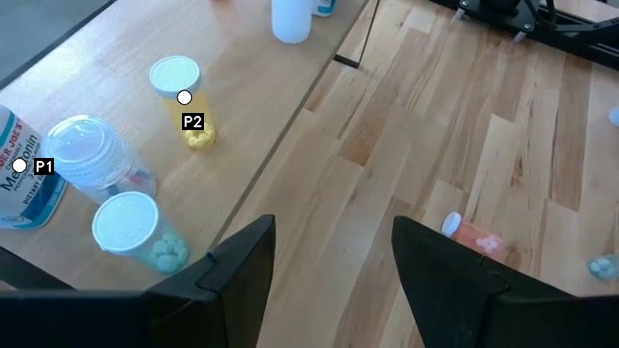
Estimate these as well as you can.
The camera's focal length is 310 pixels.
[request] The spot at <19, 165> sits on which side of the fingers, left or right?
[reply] left
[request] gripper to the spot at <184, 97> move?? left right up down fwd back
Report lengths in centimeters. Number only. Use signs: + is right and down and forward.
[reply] [-7.9, -3.8, 7.7]
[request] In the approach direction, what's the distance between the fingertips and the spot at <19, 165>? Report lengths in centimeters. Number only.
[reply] 5.5
